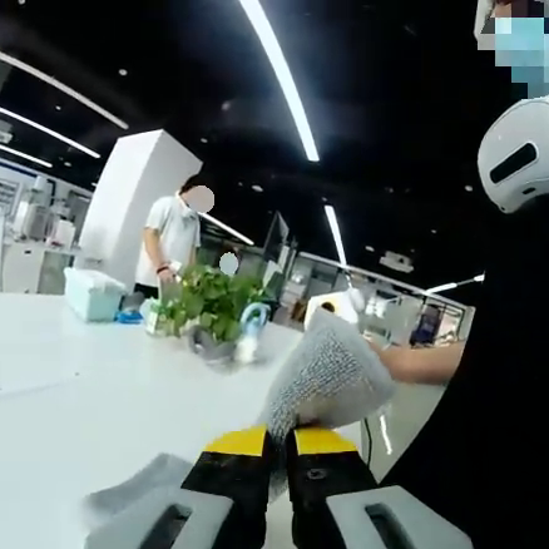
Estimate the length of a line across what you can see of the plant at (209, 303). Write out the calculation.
Real size ≈ 19.7 cm
Edges: (204, 327), (218, 270)
Size in the image = √((218 - 204)² + (327 - 270)²) = 59 px
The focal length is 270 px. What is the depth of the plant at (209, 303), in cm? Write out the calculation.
Distance from the camera = focal length · real size / size in the image = 270 · 19.7 / 59 = 90.2 cm
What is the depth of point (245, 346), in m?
0.869
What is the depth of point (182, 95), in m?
2.077
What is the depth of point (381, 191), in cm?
322.2
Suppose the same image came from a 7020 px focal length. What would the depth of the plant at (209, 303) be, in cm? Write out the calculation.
Distance from the camera = focal length · real size / size in the image = 7020 · 19.7 / 59 = 2344.0 cm
